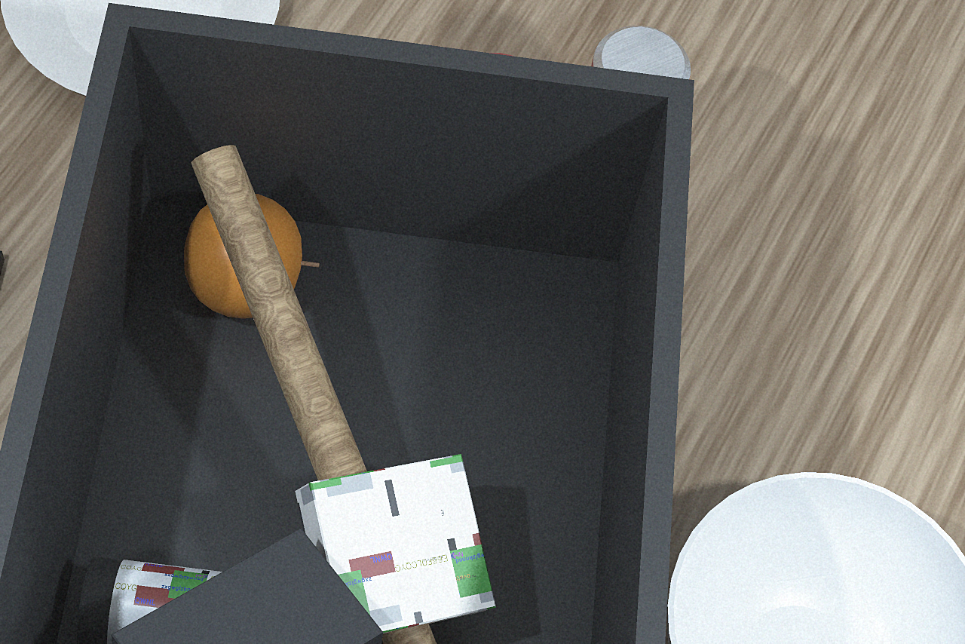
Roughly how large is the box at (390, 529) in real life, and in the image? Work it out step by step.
True size ≈ 7.8 cm
Opposite edges: (377, 470), (412, 626)
Apparent size = √((412 - 377)² + (626 - 470)²) = 160 px
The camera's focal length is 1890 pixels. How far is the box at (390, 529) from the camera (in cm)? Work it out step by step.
Distance = focal length · true size / apparent size = 1890 · 7.8 / 160 = 92.1 cm
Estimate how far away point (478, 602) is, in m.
0.94
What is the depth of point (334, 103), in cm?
99.0
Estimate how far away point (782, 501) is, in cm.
98.9
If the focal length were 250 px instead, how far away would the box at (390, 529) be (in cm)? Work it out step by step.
Distance = focal length · true size / apparent size = 250 · 7.8 / 160 = 12.2 cm
